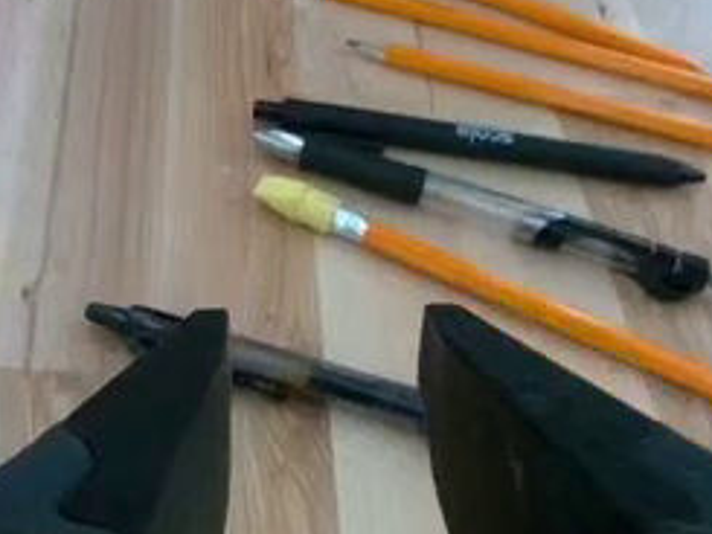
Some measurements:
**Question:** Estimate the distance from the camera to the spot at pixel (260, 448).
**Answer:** roughly 22.8 cm

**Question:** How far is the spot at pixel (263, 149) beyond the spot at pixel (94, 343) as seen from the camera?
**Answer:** roughly 5.2 cm

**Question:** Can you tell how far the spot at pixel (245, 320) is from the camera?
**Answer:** roughly 24.9 cm

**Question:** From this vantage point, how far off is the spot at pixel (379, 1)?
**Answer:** roughly 33.8 cm

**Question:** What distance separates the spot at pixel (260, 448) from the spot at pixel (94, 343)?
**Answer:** roughly 5.0 cm

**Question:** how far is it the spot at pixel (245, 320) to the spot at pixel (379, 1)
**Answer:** roughly 14.7 cm

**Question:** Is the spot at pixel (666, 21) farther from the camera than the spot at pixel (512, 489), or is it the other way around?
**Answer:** the spot at pixel (666, 21)

